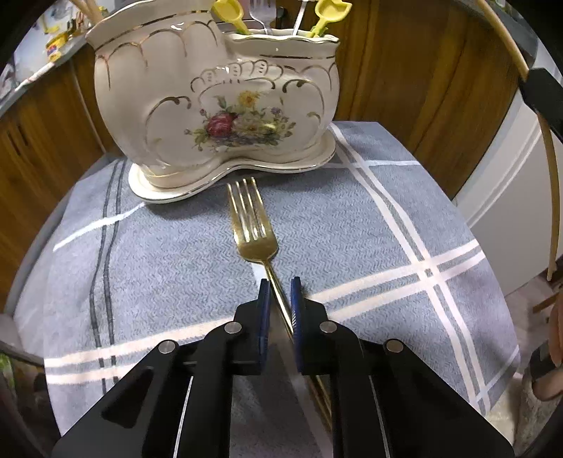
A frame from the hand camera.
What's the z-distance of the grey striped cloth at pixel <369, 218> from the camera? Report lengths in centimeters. 16.4 cm
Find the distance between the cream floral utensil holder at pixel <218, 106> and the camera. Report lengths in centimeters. 10.7 cm
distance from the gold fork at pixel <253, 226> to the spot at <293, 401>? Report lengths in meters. 0.116 m
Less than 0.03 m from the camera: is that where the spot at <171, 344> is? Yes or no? No
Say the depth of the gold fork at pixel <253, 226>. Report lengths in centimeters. 15.0 cm
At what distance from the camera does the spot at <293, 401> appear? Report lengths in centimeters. 9.3 cm
